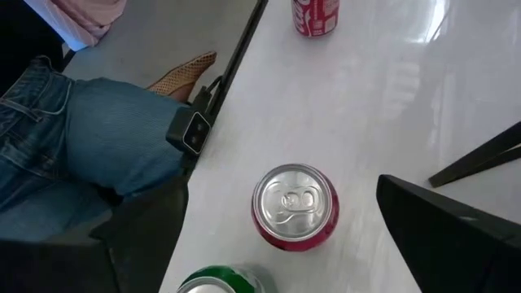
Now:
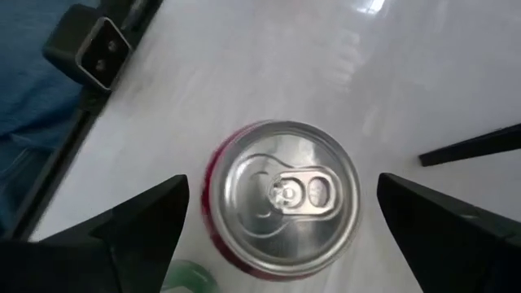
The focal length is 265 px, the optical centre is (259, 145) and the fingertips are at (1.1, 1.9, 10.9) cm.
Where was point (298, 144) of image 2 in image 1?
[296, 175]
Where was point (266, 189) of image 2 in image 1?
[280, 199]
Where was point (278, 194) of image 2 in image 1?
[286, 200]
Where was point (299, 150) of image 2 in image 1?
[297, 178]
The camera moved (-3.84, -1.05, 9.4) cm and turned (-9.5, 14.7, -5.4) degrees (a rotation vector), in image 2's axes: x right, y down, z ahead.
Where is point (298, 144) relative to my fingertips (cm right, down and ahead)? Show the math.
Match in image 1: (296, 175)
Lens distortion: small
Without the rotation = (296, 175) rotated by (9.5, -14.7, 5.4) degrees = (227, 131)
Shift in x = 227 - 298 = -71 px
Pixels from centre = 227 - 259 = -32 px
Depth = (focal length * move right - pixels from centre * move ahead) / shift = (265 * (-3.84) - (-32) * 9.4) / (-71) = (-1017.6 - (-300.8)) / (-71) = -716.8 / (-71) = 10.1 cm
Right of the camera = (x - centre x) * depth / focal length = (298 - 259) * 10.1 / 265 = 1.5 cm
Down from the camera = (y - centre y) * depth / focal length = (144 - 145) * 10.1 / 265 = 0.0 cm
Offset = (right, down, depth) - fingertips = (1.5, 0.0, 10.1) - (1.1, 1.9, 10.9) = (0.4, -1.9, -0.8) cm
Between the fingers? no
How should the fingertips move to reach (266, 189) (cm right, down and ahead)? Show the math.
Match in image 1: (280, 199)
Lens distortion: small
Without the rotation = (280, 199) rotated by (9.5, -14.7, 5.4) degrees = (209, 153)
Shift in x = 209 - 266 = -57 px
Pixels from centre = 209 - 259 = -50 px
Depth = (focal length * move right - pixels from centre * move ahead) / shift = (265 * (-3.84) - (-50) * 9.4) / (-57) = (-1017.6 - (-470)) / (-57) = -547.6 / (-57) = 9.6 cm
Right of the camera = (x - centre x) * depth / focal length = (266 - 259) * 9.6 / 265 = 0.3 cm
Down from the camera = (y - centre y) * depth / focal length = (189 - 145) * 9.6 / 265 = 1.6 cm
Offset = (right, down, depth) - fingertips = (0.3, 1.6, 9.6) - (1.1, 1.9, 10.9) = (-0.8, -0.3, -1.3) cm
Between the fingers? yes
